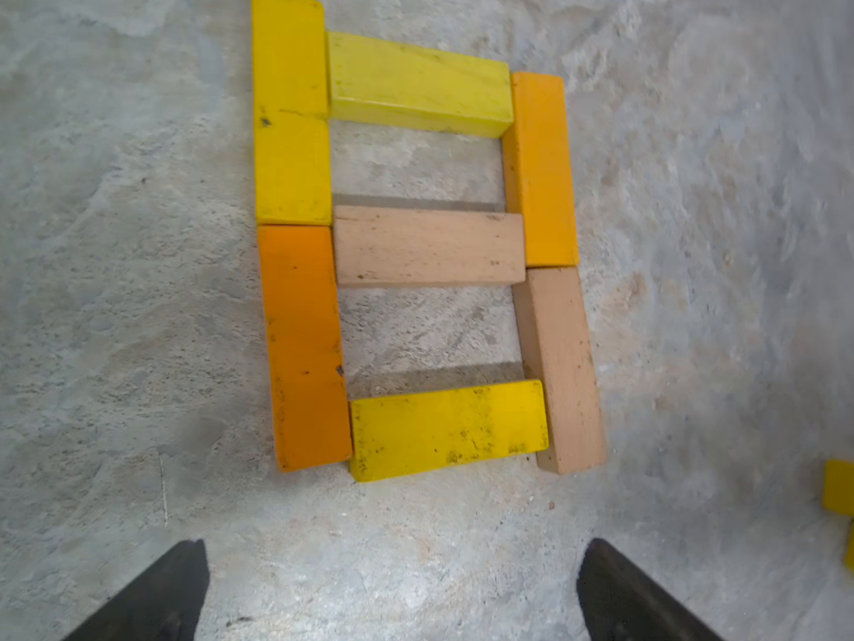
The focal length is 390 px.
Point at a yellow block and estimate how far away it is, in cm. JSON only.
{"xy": [417, 433], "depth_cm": 15.8}
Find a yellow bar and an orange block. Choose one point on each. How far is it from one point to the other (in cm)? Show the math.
Yellow bar: at (288, 21), depth ≈ 16.0 cm
Orange block: at (296, 248), depth ≈ 15.3 cm
Gap across the image ≈ 8.8 cm
Depth gap = 16.0 - 15.3 = 0.7 cm
Straight-line distance = √(gap across the image² + depth gap²) = √(8.8² + 0.7²) = 8.8 cm
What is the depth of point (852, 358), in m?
0.266
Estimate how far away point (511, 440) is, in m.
0.170
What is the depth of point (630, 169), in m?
0.225
